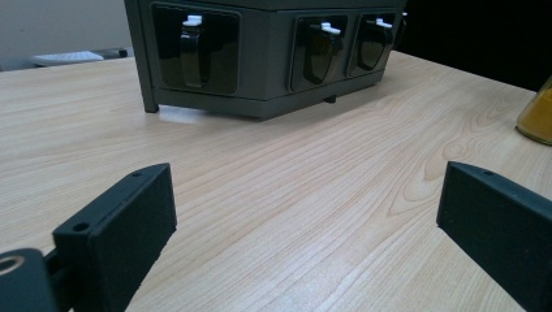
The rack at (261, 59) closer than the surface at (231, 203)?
no

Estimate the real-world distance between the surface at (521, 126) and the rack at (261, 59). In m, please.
roughly 0.338 meters

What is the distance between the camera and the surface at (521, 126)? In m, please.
roughly 0.353 meters

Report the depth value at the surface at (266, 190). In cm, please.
roughly 22.1 centimeters

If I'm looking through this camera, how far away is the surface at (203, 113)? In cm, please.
roughly 32.2 centimeters

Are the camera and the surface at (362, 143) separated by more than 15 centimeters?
yes

